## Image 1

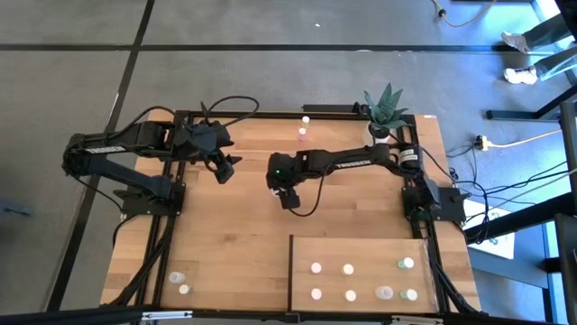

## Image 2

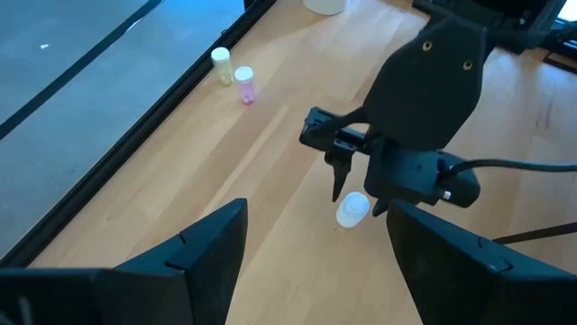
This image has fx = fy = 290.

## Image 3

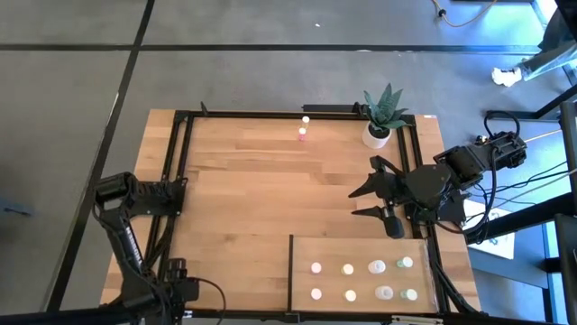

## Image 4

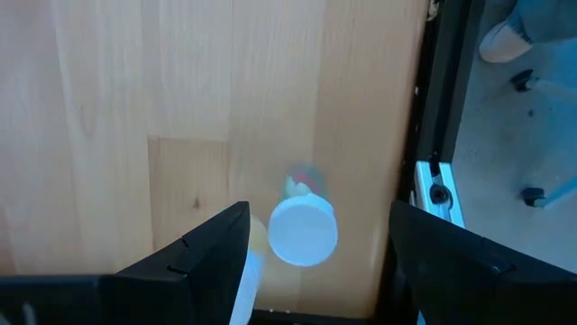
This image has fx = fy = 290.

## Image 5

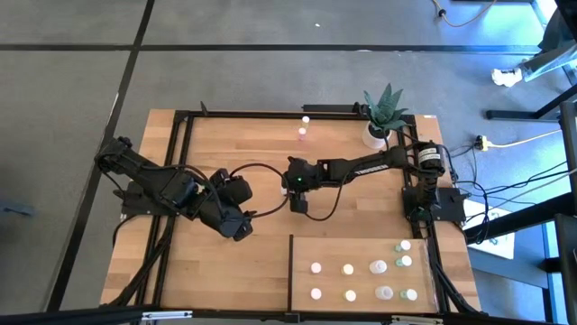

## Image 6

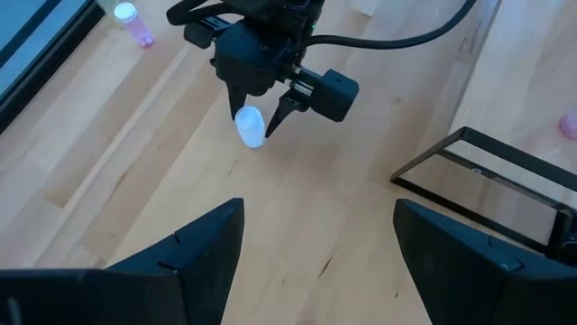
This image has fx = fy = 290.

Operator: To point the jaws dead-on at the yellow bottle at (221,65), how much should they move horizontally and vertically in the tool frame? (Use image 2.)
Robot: Left 12.2 centimetres / up 4.7 centimetres.
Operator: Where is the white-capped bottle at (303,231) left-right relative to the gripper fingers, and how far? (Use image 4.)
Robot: Left 0.5 centimetres.
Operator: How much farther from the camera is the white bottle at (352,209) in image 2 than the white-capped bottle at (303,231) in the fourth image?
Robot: 23.7 centimetres.
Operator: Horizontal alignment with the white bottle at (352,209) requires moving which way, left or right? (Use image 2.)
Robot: Right.
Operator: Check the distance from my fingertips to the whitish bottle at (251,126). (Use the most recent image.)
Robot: 25.6 centimetres.
